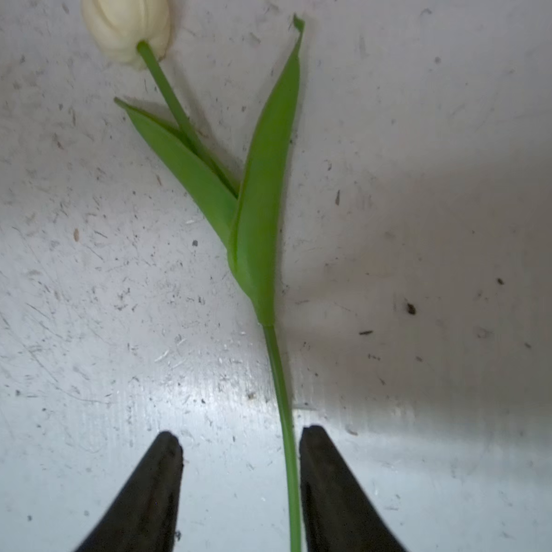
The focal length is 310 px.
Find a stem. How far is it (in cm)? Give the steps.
Position in the image: (145, 51)
Edge pixels: (138, 43), (216, 174)
Size in pixels = sqrt((216 - 138)**2 + (174 - 43)**2) = 152 px
Physical size ~ 6.5 cm
Depth = focal length * physical size / size in pixels = 310 * 6.5 / 152 = 13.3 cm
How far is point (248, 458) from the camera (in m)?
0.145
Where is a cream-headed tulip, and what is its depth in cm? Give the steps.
Position in the image: (120, 22)
Edge pixels: (91, 34), (170, 34)
Size in pixels = 170 - 91 = 79 px
Physical size ~ 3.5 cm
Depth = focal length * physical size / size in pixels = 310 * 3.5 / 79 = 13.7 cm
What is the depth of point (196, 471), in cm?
15.2
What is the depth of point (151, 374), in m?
0.156
